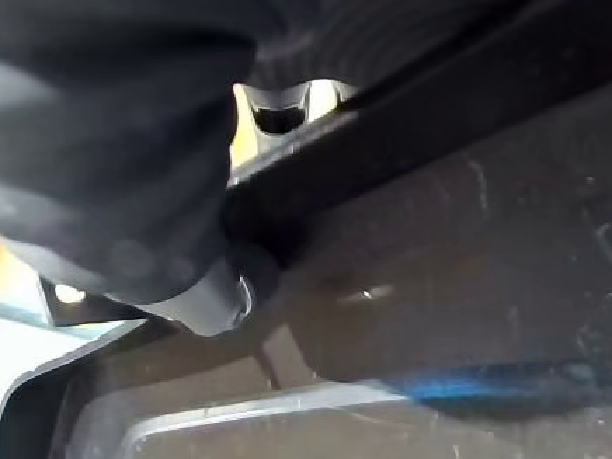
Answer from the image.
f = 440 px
Please tell me whether the spot at (229, 351) or the spot at (150, 428) is farther from the camera.
The spot at (150, 428).
How far from the camera would you say the spot at (549, 84) is in metres?
0.085 metres.
Looking at this photo, what's the depth of the spot at (267, 195) in metres?
0.116 metres.
In terms of distance to the camera, which is greater: the spot at (170, 35) or the spot at (236, 208)?
The spot at (236, 208).
From where this photo was taken, how far away is the spot at (338, 169) in metres?
0.107 metres.
Straight-line distance, the spot at (236, 208) to the spot at (150, 428) in metres?
0.112 metres.
Judging from the image, how far is the spot at (267, 195) from the spot at (338, 169) in metres?
0.020 metres.
What's the as-the-crow-flies distance from the spot at (549, 84) to the spot at (229, 351) in metres?
0.118 metres.
